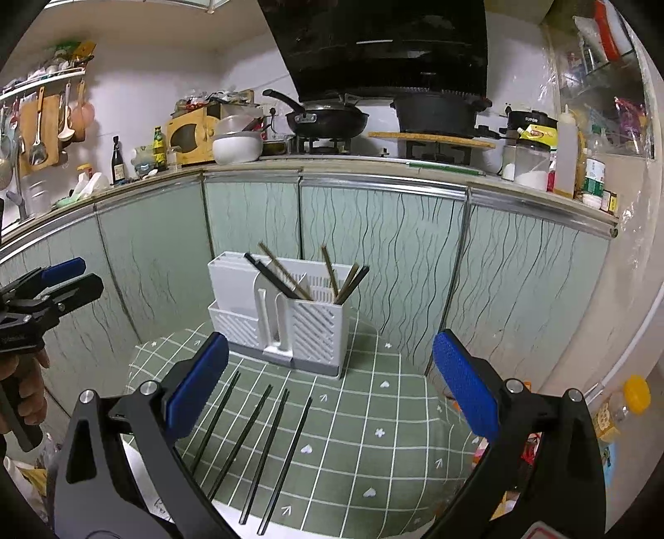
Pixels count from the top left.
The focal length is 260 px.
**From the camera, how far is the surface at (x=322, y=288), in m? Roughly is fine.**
about 0.43 metres

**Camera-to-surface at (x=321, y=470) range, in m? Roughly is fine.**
about 0.26 metres

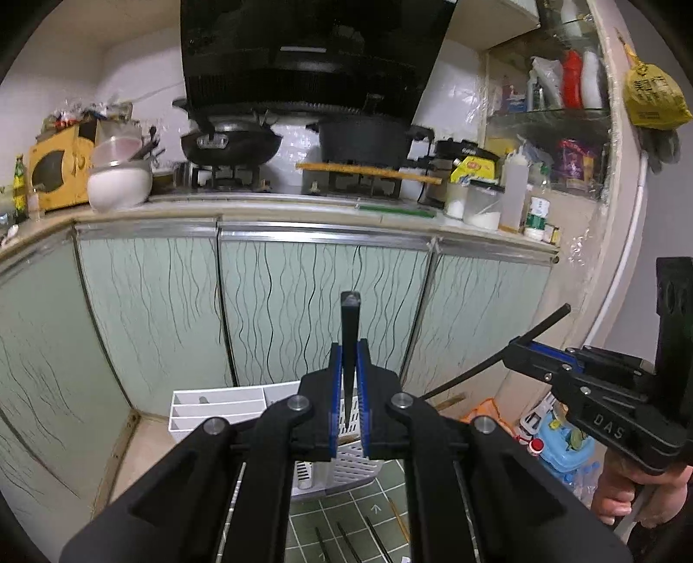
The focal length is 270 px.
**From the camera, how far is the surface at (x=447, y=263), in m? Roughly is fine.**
about 0.56 metres

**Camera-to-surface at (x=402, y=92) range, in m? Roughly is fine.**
about 0.76 metres

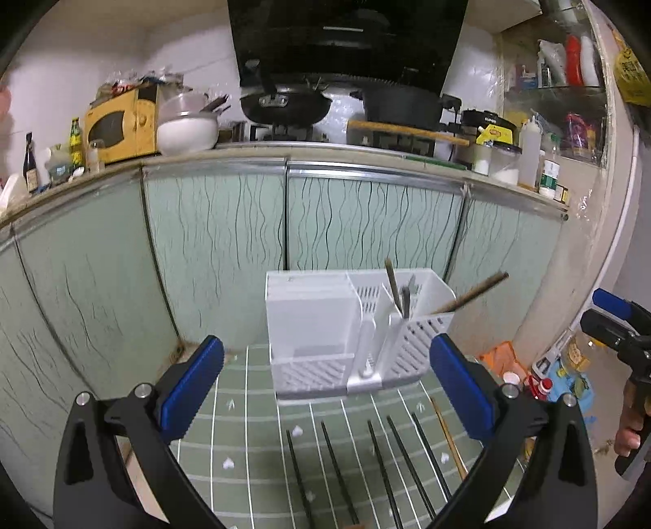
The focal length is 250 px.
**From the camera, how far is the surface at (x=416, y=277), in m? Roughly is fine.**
about 0.36 metres

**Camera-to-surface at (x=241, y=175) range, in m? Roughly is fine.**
about 0.56 metres

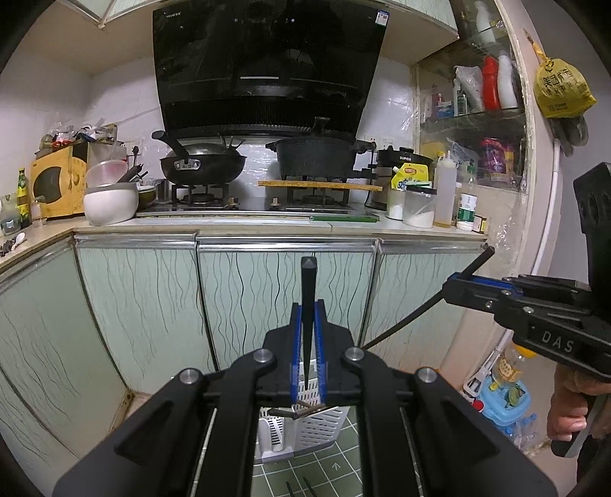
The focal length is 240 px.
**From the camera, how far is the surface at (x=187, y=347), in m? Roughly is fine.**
about 0.61 metres

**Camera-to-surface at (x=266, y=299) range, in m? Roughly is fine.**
about 0.59 metres

